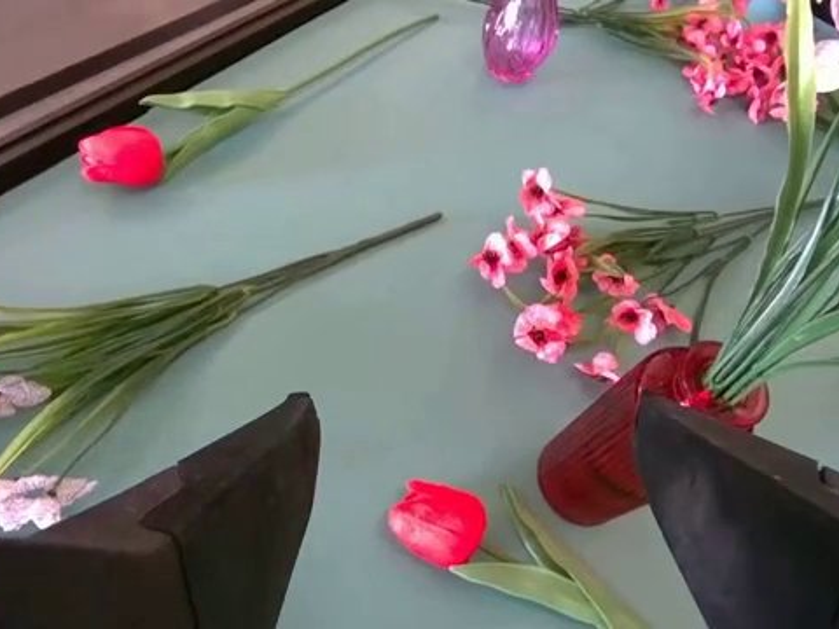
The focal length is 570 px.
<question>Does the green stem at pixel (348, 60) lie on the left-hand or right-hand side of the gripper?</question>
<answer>left</answer>
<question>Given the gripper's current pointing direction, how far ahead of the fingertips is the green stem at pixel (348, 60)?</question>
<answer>41.0 centimetres</answer>
